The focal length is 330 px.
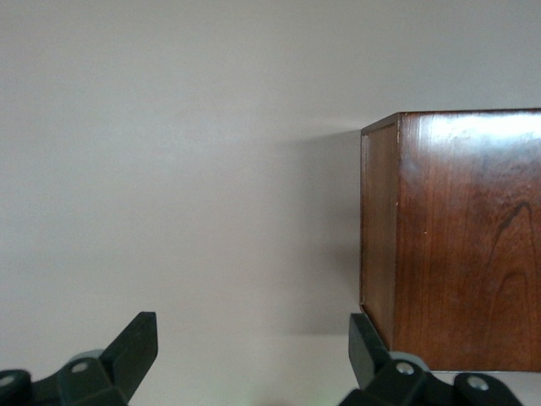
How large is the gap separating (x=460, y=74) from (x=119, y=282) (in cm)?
76.9

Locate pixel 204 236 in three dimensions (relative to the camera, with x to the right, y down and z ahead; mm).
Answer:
(-135, 59, 650)

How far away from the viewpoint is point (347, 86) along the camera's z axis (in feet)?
1.972

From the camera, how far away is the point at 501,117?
0.395 metres

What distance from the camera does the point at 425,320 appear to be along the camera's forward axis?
1.414 ft

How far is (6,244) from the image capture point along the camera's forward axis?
26.46 inches

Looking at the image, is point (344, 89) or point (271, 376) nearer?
point (344, 89)

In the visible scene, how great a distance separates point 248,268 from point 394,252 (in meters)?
0.313

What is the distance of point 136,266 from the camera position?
26.15 inches

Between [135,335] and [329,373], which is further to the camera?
[329,373]

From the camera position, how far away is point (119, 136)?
633 millimetres

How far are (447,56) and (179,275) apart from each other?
65.5cm

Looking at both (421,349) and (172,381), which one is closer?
(421,349)

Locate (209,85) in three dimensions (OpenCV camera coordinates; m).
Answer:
(-0.120, -0.227, 0.613)

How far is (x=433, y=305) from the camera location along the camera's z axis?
1.403 feet

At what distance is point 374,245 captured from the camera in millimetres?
533

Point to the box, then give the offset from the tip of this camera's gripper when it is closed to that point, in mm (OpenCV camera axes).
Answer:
(456, 237), offset (244, -23, 250)

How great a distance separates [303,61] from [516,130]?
1.180 ft
